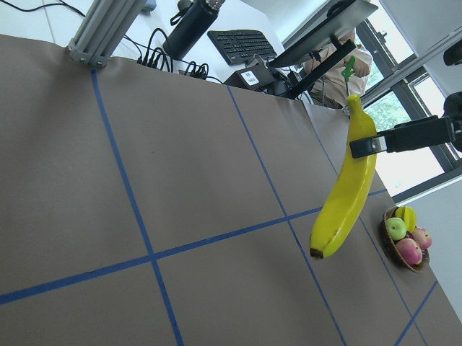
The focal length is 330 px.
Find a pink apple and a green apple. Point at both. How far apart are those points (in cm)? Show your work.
Pink apple: at (409, 250), depth ≈ 110.3 cm
Green apple: at (397, 228), depth ≈ 112.9 cm
Offset across the image ≈ 7.3 cm
Depth offset = 112.9 - 110.3 = 2.6 cm
Straight-line distance = √(offset across the image² + depth offset²) = √(7.3² + 2.6²) = 7.7 cm
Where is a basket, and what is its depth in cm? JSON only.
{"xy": [388, 243], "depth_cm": 113.0}
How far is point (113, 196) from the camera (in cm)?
52.0
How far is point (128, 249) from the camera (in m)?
0.495
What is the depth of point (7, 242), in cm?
39.4
